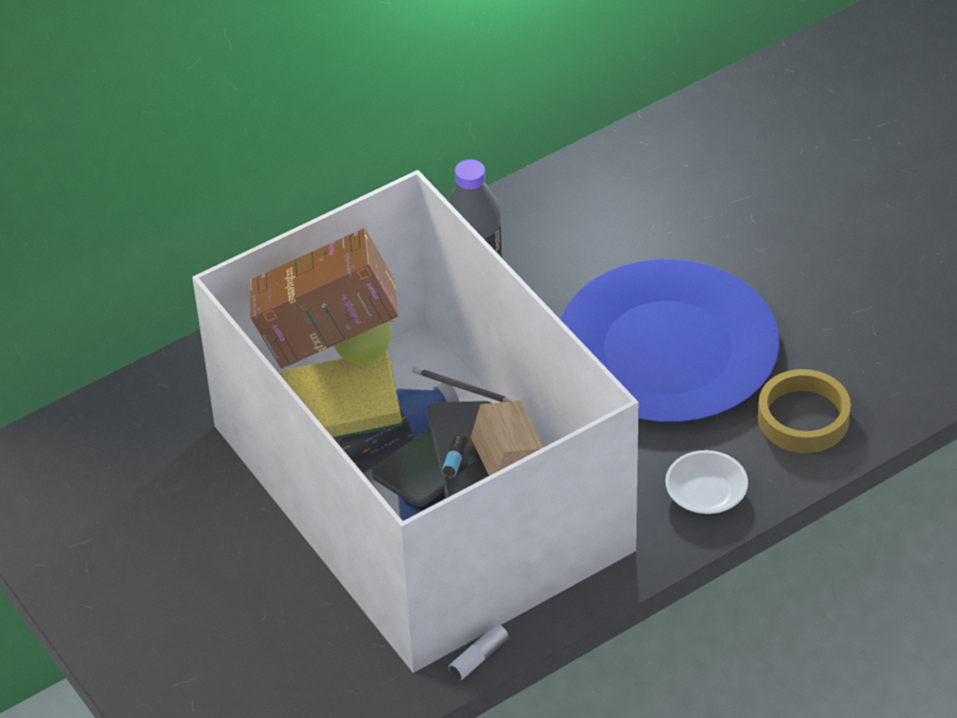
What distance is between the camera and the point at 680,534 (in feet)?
9.261

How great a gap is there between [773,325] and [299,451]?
1.834 ft

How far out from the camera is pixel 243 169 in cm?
311.2

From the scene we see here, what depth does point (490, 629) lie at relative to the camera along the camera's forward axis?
8.961 ft

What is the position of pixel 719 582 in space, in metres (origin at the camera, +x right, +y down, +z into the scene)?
(0.300, 0.278, 3.558)

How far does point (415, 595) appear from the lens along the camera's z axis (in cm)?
263.9

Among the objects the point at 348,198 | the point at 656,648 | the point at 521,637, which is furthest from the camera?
the point at 656,648

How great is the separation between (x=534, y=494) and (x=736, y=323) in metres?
0.448

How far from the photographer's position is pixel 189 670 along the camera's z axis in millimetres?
2729

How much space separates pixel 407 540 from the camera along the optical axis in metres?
2.577

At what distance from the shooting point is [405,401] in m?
2.870

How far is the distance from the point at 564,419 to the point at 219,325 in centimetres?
35.0

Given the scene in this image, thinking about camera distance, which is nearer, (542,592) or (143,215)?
(542,592)

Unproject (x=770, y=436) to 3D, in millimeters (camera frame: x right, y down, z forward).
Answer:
(296, 79, 2897)

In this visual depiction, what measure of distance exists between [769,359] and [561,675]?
67.2 centimetres

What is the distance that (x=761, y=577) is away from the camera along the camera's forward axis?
3.561m

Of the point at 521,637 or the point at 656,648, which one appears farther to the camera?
the point at 656,648
